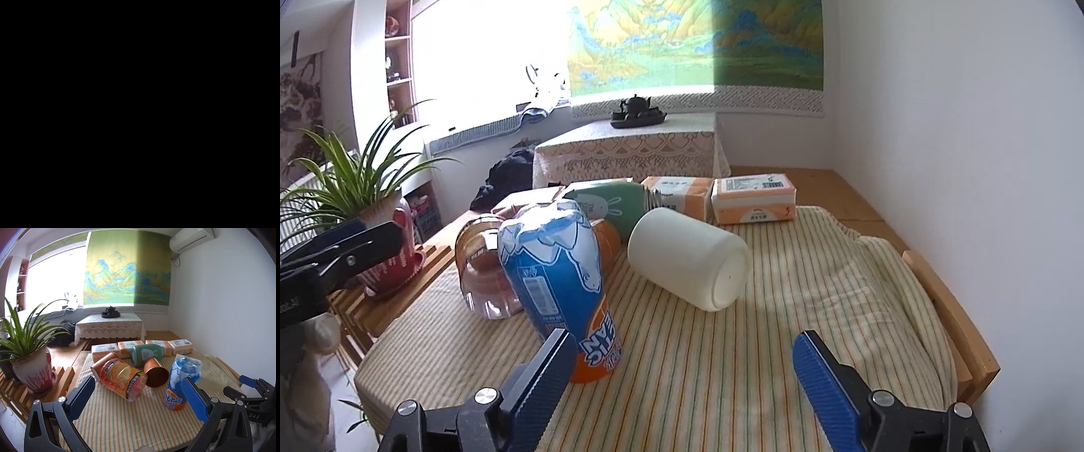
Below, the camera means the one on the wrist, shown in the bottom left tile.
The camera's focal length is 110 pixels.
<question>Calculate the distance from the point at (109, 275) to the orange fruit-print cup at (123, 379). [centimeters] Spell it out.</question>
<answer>One hundred seventy-two centimetres</answer>
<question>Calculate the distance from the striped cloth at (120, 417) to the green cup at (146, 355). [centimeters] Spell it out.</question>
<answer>Twenty-two centimetres</answer>
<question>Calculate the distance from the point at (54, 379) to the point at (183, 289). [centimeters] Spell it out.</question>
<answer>One hundred eighty centimetres</answer>
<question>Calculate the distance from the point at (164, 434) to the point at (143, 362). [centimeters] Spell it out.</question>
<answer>Twenty-four centimetres</answer>
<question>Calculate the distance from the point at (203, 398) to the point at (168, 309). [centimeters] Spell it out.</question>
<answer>One hundred ninety-three centimetres</answer>
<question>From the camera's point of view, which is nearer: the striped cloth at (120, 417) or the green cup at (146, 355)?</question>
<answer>The striped cloth</answer>
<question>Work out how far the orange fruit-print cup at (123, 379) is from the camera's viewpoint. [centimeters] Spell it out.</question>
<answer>Twenty-two centimetres</answer>
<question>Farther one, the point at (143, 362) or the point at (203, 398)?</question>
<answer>The point at (143, 362)</answer>
